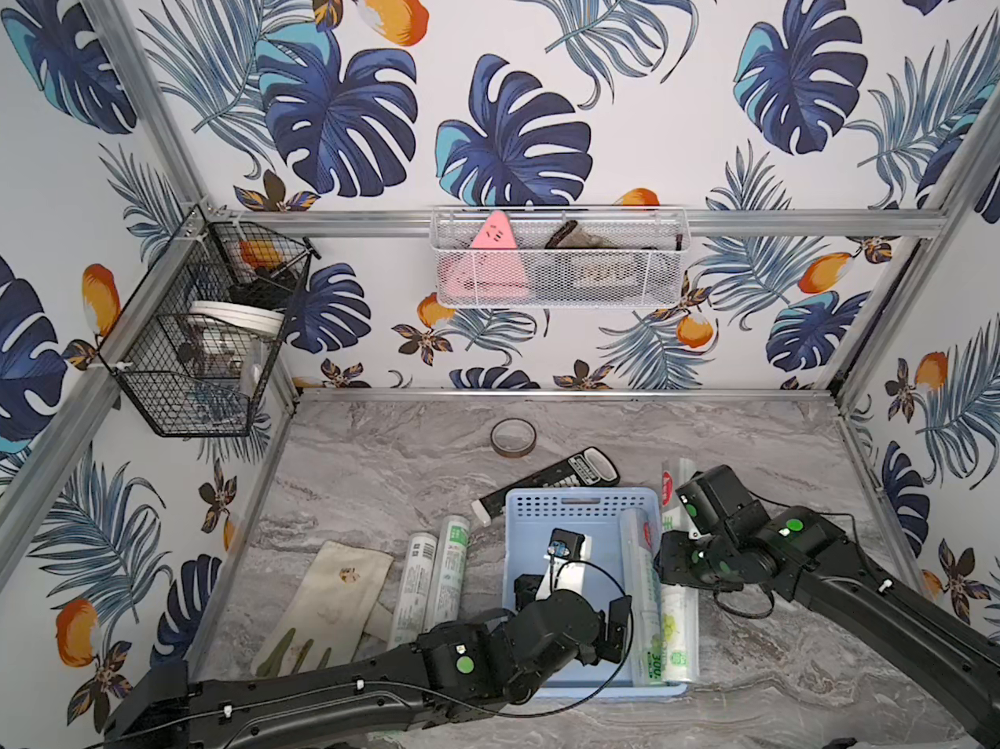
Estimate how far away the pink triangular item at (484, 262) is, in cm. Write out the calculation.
Edges: (484, 221), (484, 302)
Actual size ≈ 12.2 cm
Size in the image = 302 − 221 = 81 px
Focal length ≈ 590 px
Distance = focal length × actual size / size in the image = 590 × 12.2 / 81 = 88.9 cm
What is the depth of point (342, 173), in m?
0.913
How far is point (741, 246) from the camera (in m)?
1.020
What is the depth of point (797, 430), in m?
1.177
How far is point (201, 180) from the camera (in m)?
0.913
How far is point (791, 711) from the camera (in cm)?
84.5
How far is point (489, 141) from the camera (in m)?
0.882
